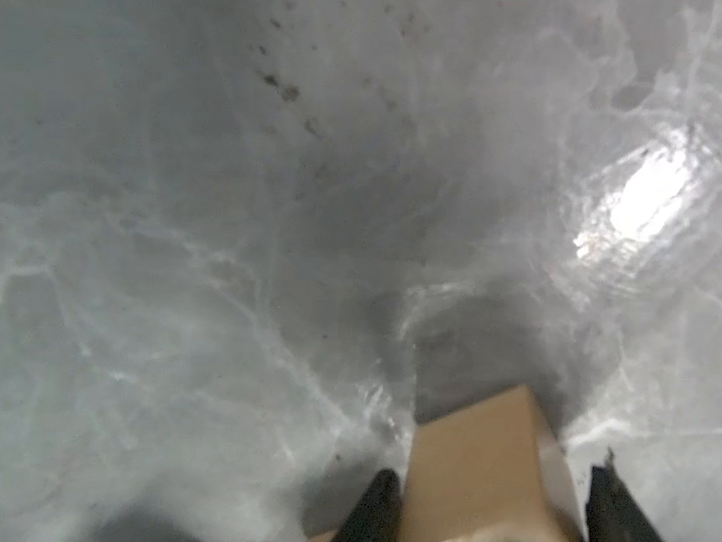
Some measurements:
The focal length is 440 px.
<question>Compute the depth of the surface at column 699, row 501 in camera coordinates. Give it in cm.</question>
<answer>Around 10.4 cm.</answer>
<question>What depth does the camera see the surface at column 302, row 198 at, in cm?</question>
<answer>It's roughly 8.9 cm from the lens.</answer>
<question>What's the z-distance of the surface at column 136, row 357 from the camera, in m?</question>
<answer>About 0.113 m from the camera.</answer>
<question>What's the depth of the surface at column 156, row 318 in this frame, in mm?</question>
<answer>I'd say 108 mm.</answer>
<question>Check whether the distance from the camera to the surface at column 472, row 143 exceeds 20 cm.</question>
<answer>no</answer>
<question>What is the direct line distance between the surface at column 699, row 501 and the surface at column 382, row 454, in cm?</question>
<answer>Estimated: 8.7 cm.</answer>
